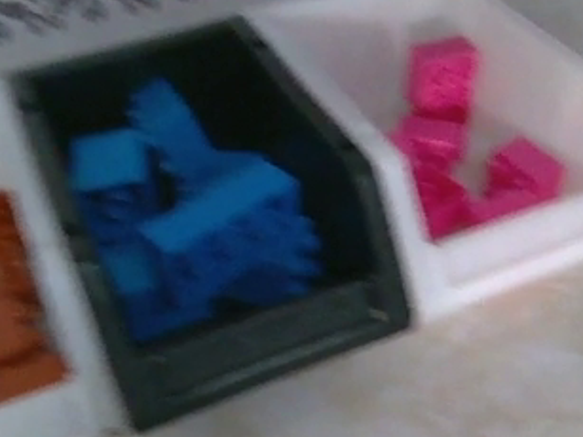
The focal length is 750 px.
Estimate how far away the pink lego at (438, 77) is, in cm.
39.8
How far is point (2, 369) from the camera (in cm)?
29.3
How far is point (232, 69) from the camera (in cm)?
37.4
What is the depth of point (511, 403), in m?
0.310
